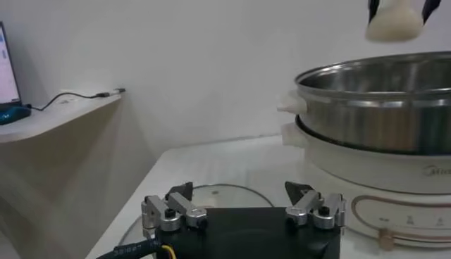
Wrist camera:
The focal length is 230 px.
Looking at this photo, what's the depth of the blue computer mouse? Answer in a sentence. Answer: Along the camera's viewing axis, the blue computer mouse is 54.1 centimeters out.
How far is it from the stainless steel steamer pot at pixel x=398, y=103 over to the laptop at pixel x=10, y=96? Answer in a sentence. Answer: As the crow flies, the stainless steel steamer pot at pixel x=398, y=103 to the laptop at pixel x=10, y=96 is 92.7 centimeters.
